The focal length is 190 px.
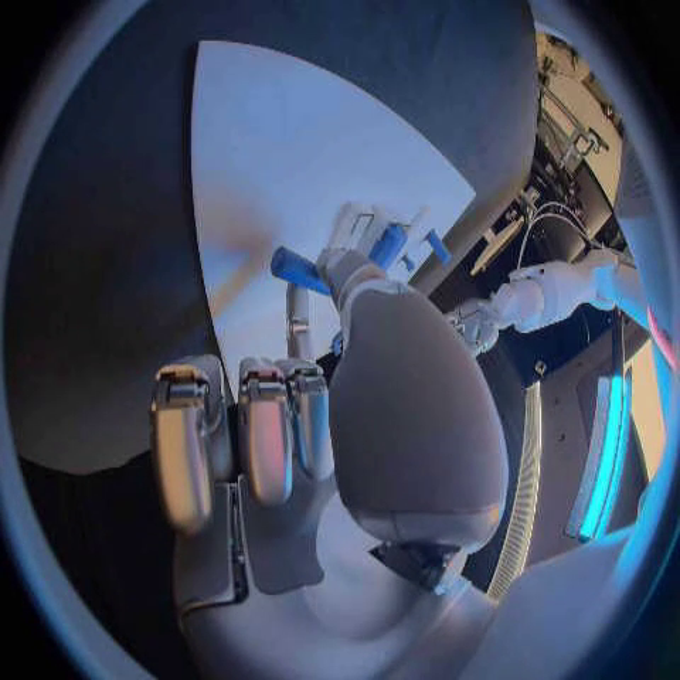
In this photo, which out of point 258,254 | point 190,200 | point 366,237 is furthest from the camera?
point 366,237

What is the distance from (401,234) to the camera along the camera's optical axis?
0.171 meters

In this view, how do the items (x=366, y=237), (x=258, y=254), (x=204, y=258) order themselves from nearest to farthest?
(x=204, y=258), (x=258, y=254), (x=366, y=237)

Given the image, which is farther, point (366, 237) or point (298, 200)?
point (366, 237)

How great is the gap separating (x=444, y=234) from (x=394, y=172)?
243mm

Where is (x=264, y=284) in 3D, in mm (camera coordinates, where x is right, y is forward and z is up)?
(-62, 157, 39)

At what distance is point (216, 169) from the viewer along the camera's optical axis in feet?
0.232

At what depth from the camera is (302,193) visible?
114 millimetres

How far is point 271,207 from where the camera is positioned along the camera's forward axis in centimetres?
10.8

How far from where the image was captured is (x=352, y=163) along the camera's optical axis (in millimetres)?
115

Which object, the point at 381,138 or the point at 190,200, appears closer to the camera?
the point at 190,200

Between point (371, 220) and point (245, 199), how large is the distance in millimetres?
106

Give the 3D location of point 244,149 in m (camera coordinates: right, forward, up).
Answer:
(-0.047, 0.072, 0.078)

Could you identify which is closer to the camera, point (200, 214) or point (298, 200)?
point (200, 214)

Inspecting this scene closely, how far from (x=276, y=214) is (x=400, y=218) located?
0.401 feet

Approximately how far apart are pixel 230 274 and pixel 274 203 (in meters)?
0.053

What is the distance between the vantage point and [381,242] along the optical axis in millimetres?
173

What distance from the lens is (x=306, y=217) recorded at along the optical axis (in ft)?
0.430

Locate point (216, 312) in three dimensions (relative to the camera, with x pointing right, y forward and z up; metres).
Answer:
(-0.101, 0.141, 0.018)

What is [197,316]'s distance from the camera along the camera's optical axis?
0.438ft

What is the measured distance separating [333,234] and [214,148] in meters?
0.114

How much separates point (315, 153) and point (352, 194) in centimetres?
4.8

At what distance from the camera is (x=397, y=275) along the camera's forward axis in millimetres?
319
